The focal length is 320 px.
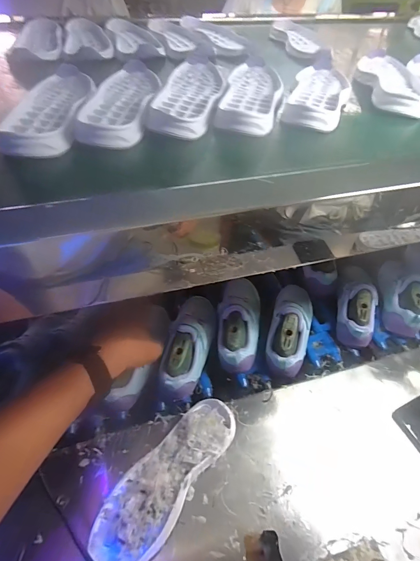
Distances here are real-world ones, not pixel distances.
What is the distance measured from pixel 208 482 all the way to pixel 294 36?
2.538 feet

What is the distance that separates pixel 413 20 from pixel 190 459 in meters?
1.050

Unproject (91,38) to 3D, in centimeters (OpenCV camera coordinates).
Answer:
(-20.7, -42.3, 53.5)

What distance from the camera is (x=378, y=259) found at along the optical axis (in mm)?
732

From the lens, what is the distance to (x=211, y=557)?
37.5 centimetres

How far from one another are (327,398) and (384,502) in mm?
135

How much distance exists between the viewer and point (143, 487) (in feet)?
1.277

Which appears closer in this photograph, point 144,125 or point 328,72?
point 144,125

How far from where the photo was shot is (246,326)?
541 millimetres

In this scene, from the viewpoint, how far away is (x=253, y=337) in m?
0.546

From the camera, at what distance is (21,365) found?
1.579ft

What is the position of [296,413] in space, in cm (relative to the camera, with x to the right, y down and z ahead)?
(13.0, 19.7, 48.1)

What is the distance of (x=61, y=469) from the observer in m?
0.425

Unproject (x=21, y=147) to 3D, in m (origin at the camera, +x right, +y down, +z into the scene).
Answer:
(-0.173, -0.122, 0.284)

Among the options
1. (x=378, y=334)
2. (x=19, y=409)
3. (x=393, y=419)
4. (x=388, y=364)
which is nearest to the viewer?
(x=19, y=409)

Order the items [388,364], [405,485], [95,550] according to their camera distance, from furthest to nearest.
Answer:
[388,364]
[405,485]
[95,550]

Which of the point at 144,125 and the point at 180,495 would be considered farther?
the point at 180,495

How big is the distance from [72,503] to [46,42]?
0.687 m

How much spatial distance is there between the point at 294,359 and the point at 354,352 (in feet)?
0.456

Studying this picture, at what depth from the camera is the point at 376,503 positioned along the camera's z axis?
0.416 m

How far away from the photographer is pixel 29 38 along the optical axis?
512mm

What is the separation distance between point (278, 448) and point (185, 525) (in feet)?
0.492

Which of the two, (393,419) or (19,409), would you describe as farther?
(393,419)
